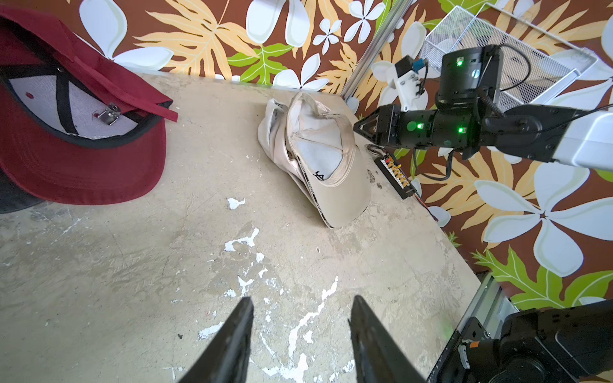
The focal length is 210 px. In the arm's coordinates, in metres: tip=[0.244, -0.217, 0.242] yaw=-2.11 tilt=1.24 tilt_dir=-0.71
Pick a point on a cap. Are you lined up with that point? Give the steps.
Cap: at (326, 156)
Where the gripper would land if lowered straight down: (217, 361)
Error right in the picture ≈ 0.143 m
Error up in the picture ≈ 0.359 m
Picture right, in the arm's axes = (cos(yaw), sin(yaw)) = (cos(-2.11), sin(-2.11)) = (-0.513, -0.858)
Picture up, in the arm's axes = (-sin(yaw), cos(yaw)) = (0.858, -0.513)
Move = error right * picture right + error up * picture up = 0.143 * (-0.513, -0.858) + 0.359 * (0.858, -0.513) = (0.235, -0.307) m
Goal = tip + move = (0.244, -0.217) + (0.235, -0.307) = (0.479, -0.524) m
Distance to move = sqrt(0.235^2 + (-0.307)^2) = 0.387 m
Lined up (within 0.02 m)? 0.387 >= 0.02, so no
